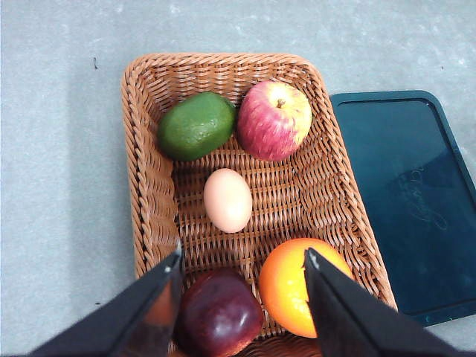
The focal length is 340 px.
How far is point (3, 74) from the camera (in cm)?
35.0
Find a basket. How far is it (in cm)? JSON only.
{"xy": [306, 196], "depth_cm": 34.7}
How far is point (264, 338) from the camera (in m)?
0.29
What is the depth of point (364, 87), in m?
0.45
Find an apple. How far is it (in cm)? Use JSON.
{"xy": [275, 115], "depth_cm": 30.1}
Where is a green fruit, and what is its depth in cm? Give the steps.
Position in the image: (198, 124)
Endpoints: (161, 149), (231, 103)
Apparent size = sqrt((231 - 161)^2 + (149 - 103)^2) = 84 px
True size: about 7.9 cm
Distance = focal length * true size / apparent size = 340 * 7.9 / 84 = 32.0 cm
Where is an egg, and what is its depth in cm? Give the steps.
Position in the image: (227, 193)
Endpoints: (227, 169), (227, 232)
Apparent size = 232 - 169 = 63 px
True size: about 5.8 cm
Distance = focal length * true size / apparent size = 340 * 5.8 / 63 = 31.3 cm
